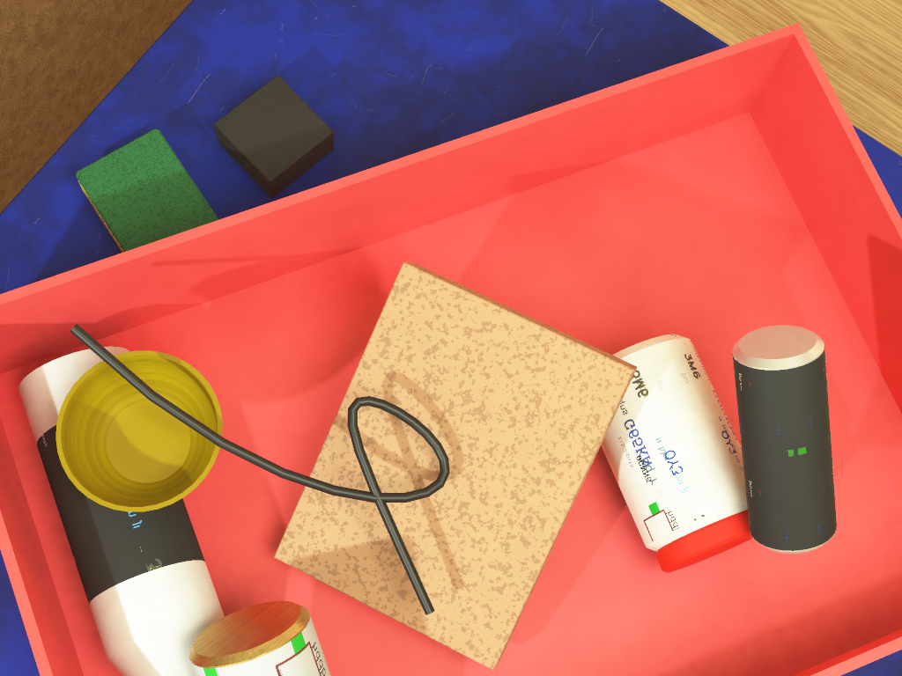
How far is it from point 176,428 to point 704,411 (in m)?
0.337

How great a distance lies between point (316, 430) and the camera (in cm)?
99.5

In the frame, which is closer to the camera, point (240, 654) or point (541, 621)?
point (240, 654)

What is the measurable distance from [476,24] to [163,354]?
15.16 inches

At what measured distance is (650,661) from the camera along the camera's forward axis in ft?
3.152

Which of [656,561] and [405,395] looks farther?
[656,561]

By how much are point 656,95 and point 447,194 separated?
0.522ft

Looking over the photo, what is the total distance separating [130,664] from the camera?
2.885 ft

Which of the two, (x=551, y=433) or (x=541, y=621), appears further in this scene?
(x=541, y=621)

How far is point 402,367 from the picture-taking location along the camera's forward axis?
918 millimetres

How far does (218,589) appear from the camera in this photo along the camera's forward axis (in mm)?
957

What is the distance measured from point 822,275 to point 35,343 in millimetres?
558

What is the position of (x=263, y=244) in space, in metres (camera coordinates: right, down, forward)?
(-0.124, -0.062, 0.961)

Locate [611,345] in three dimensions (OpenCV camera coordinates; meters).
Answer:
(0.114, 0.005, 1.027)

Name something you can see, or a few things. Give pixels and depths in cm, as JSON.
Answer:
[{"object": "jar", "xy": [677, 456], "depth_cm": 92.0}, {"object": "can", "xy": [786, 437], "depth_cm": 84.6}]

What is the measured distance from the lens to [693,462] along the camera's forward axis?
91.8 centimetres

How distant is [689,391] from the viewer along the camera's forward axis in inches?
36.83

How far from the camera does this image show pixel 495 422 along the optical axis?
907 mm
